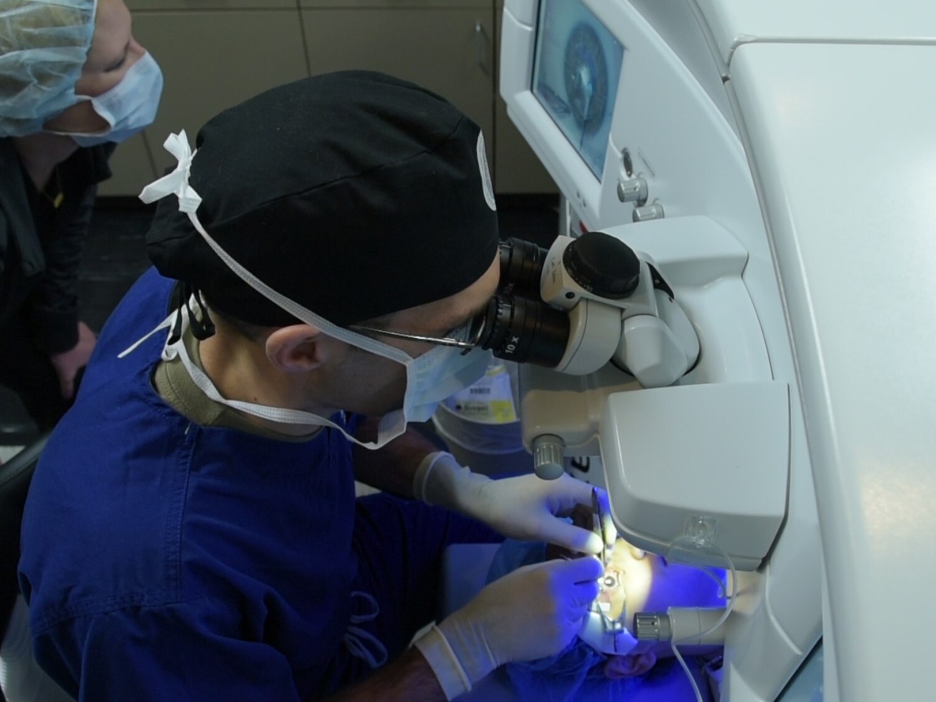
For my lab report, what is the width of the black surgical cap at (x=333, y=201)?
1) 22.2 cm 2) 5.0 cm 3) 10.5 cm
1)
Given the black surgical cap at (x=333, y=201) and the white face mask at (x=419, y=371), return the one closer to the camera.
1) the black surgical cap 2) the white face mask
1)
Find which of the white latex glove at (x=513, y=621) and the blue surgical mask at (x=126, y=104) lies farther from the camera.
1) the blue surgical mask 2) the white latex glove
1)
